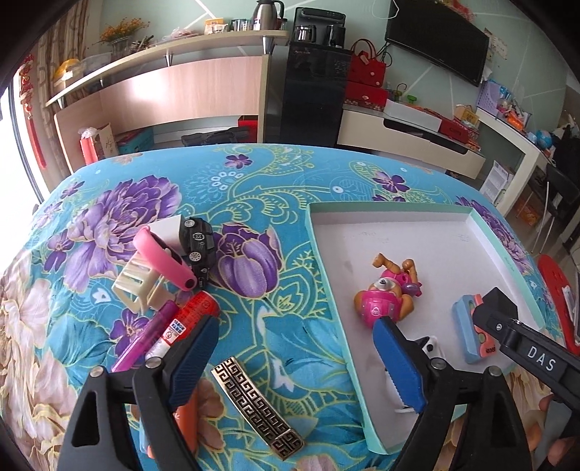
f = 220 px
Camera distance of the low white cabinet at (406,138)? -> 114.2 centimeters
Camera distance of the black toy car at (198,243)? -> 18.3 centimeters
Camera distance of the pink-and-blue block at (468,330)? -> 15.4 centimeters
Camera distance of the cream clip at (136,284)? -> 12.8 centimeters
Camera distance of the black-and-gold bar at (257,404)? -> 11.7 centimeters
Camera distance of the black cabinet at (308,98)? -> 96.0 centimeters
